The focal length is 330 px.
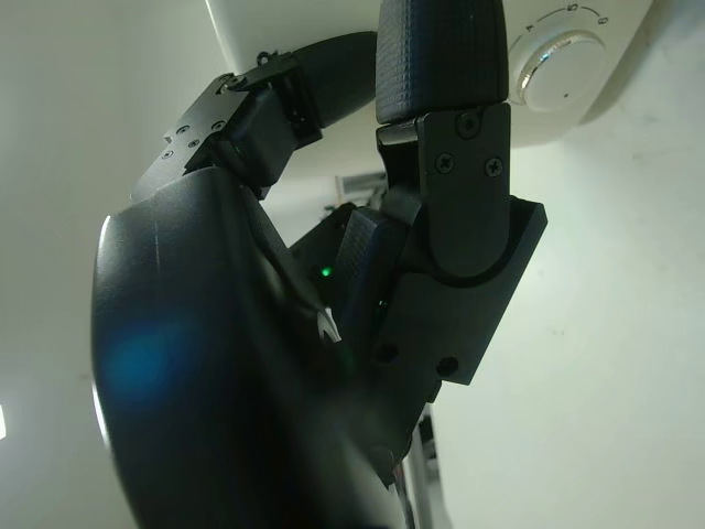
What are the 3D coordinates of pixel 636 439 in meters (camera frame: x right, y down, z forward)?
(0.147, 0.092, 0.160)

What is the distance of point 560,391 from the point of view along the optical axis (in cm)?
21.6

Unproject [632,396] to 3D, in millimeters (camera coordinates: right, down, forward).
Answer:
(144, 70, 160)

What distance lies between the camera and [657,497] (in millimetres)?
149

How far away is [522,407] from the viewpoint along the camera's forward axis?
264mm

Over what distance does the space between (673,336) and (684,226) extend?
0.156 feet

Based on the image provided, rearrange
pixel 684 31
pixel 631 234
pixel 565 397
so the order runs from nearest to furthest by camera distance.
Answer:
pixel 684 31 → pixel 631 234 → pixel 565 397

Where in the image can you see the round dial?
(563,62)

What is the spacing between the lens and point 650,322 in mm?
144

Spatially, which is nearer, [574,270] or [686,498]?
[686,498]

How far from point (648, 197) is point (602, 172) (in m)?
0.026

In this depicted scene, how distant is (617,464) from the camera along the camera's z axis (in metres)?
0.175

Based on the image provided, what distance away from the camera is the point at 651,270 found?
13.9 centimetres

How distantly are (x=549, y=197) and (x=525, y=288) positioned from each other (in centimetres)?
7.2

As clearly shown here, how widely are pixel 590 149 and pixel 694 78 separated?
52mm

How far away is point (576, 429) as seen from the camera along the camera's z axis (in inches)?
8.08

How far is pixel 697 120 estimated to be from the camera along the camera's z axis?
4.29 inches

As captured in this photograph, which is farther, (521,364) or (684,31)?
(521,364)
